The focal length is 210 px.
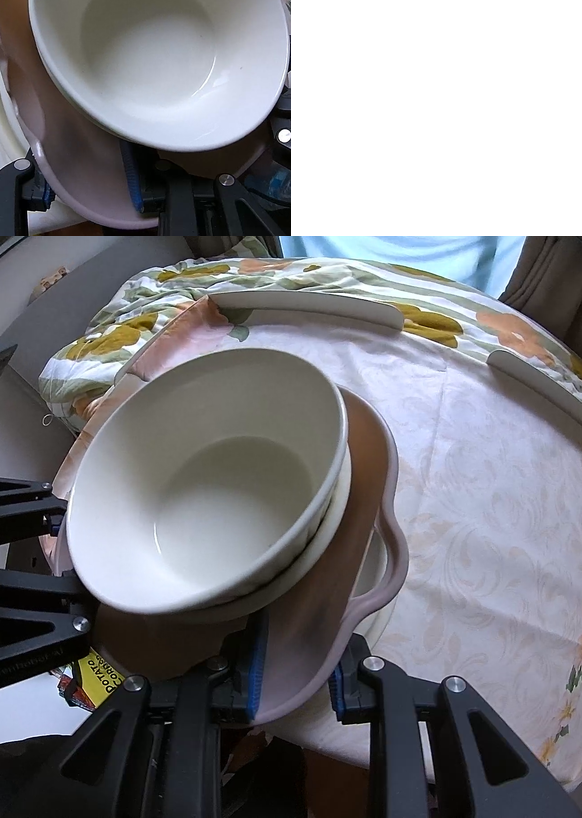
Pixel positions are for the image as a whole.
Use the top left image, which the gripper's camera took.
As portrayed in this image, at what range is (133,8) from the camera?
0.114 metres

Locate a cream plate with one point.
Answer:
(3,108)

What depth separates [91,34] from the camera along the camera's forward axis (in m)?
0.108

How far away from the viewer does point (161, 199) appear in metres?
0.077

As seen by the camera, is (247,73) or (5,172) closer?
(5,172)

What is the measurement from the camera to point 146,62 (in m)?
0.119

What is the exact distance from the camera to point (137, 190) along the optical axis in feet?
0.258

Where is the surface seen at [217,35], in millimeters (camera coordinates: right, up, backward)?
(48, 49, -124)

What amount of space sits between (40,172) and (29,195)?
12 mm

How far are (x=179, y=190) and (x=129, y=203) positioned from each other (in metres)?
0.022

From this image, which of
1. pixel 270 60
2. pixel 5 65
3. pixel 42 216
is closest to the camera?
pixel 5 65

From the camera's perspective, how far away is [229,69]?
0.117 meters

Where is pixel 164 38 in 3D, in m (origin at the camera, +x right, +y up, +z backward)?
(0.012, 0.046, -0.121)

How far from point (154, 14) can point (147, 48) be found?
0.022 meters

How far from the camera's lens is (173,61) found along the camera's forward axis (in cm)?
12.2

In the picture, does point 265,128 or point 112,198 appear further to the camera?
point 265,128

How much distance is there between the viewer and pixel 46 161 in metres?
0.070

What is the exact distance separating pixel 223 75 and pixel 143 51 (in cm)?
5.0
